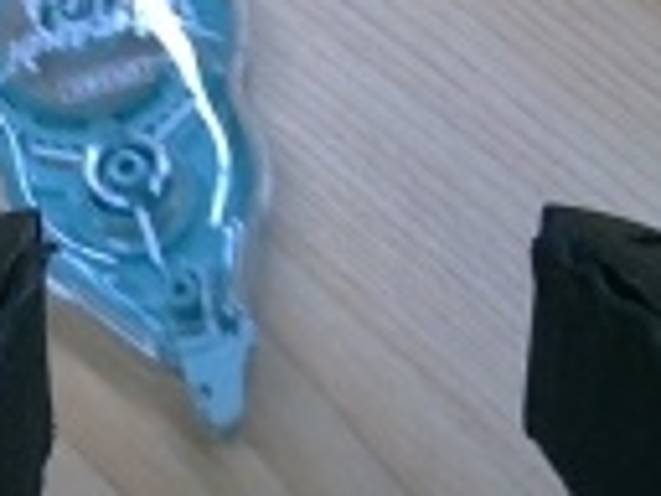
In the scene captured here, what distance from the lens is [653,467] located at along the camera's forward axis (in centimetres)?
8.3

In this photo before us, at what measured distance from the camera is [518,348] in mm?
173

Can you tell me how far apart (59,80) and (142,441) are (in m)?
0.056

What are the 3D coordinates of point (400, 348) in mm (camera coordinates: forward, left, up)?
(171, -10, -15)

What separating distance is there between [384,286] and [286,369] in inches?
0.79

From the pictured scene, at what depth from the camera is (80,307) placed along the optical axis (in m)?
0.168

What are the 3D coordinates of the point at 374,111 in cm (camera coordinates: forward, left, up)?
(18.5, -0.7, 2.2)

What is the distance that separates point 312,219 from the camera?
0.177 meters

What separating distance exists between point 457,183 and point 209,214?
41 mm

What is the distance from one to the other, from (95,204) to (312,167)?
36 millimetres

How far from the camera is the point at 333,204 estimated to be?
0.178m

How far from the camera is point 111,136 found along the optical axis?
0.166 meters

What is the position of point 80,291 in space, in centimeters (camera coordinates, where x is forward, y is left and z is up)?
(16.1, 3.7, -0.6)

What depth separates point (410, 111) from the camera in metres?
0.186

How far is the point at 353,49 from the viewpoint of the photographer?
0.620ft

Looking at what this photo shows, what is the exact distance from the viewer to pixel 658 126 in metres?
0.189
